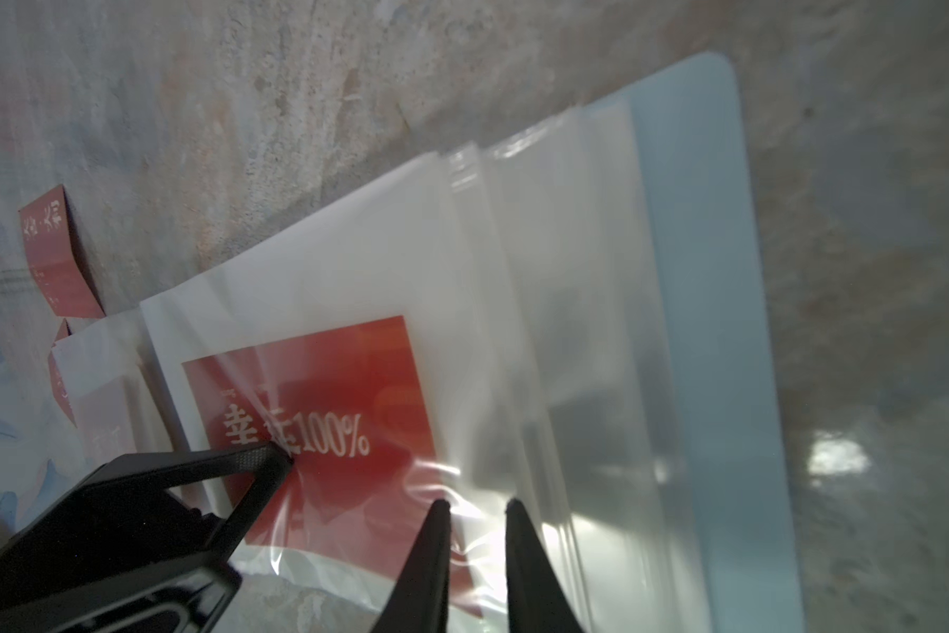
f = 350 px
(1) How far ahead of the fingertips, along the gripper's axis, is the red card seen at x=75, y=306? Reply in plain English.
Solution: For the fingertips to be even with the red card seen at x=75, y=306, the arm must advance 0.207 m.
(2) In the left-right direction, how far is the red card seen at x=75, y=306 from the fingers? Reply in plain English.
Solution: To line the gripper up with the red card seen at x=75, y=306, it needs to move 0.349 m left.
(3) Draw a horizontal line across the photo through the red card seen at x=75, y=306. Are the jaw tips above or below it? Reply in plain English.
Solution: The jaw tips appear below the red card seen at x=75, y=306 in the photo.
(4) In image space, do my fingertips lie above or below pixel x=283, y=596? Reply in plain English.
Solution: The fingertips appear above pixel x=283, y=596 in the shot.
